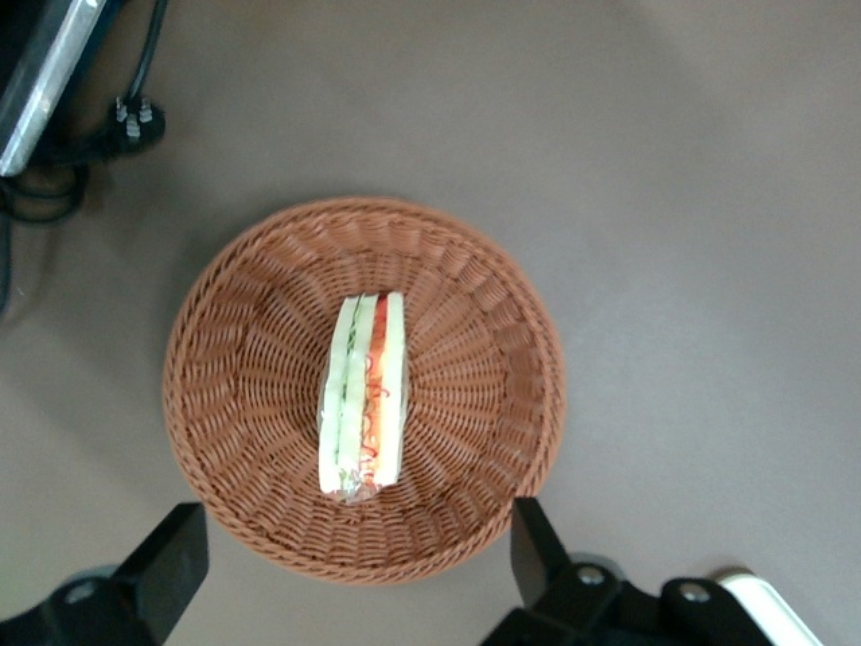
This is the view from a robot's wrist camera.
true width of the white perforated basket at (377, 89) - White perforated basket not visible
reddish wicker basket pixel - (242, 295)
